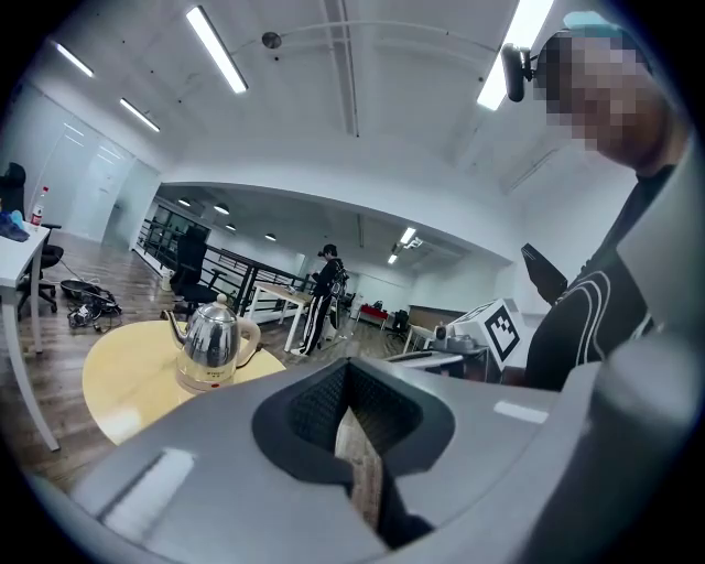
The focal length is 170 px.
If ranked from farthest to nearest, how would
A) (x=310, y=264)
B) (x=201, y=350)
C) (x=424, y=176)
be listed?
1. (x=310, y=264)
2. (x=424, y=176)
3. (x=201, y=350)

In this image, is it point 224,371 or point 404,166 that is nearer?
point 224,371

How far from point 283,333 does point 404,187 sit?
9.732 ft

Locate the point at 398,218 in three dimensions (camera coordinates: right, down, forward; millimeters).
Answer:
(618, -788, 2037)

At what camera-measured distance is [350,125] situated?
191.9cm

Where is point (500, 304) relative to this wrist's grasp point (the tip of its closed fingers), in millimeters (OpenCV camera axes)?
(169, -24, 46)

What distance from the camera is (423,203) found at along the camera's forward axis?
1964 mm

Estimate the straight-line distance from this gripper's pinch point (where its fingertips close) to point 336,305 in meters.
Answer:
2.17

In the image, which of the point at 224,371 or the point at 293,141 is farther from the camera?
the point at 293,141

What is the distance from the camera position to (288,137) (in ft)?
7.09

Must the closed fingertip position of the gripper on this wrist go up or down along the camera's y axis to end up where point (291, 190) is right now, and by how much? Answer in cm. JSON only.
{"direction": "up", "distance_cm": 133.3}

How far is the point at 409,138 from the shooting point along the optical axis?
197.0 cm

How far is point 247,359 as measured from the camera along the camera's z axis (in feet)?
1.62

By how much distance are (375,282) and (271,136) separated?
4.54 metres

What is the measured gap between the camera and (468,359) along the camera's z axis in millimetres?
147

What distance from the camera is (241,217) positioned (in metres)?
4.74

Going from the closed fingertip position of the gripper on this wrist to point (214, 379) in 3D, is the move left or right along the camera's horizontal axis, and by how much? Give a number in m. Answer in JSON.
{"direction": "left", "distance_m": 0.338}

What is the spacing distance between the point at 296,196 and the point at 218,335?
7.895ft

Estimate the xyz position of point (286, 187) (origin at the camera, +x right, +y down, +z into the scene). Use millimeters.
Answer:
(-917, -1329, 2147)

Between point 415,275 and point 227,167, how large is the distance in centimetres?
550.9

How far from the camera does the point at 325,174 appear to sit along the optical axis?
2.10 m

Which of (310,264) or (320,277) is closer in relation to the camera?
(320,277)

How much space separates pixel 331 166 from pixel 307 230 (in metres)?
2.88

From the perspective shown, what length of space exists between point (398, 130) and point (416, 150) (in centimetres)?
40.9

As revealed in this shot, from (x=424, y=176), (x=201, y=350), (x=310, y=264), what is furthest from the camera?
(x=310, y=264)

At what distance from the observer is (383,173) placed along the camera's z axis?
79.83 inches

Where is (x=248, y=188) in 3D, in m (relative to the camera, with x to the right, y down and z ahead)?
(-1.710, -1.523, 2.338)
